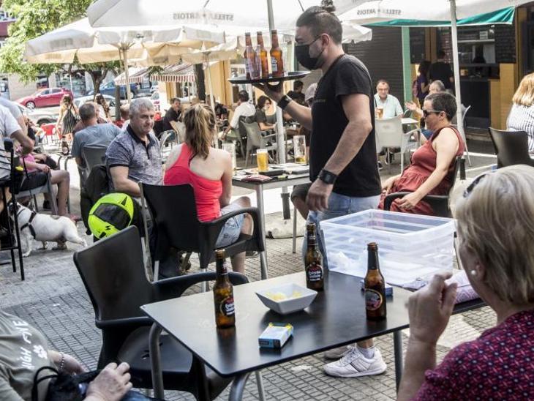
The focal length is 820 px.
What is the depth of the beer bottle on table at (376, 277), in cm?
270.3
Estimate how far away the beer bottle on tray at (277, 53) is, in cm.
468.0
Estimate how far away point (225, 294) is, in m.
2.689
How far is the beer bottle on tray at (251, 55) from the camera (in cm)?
462.1
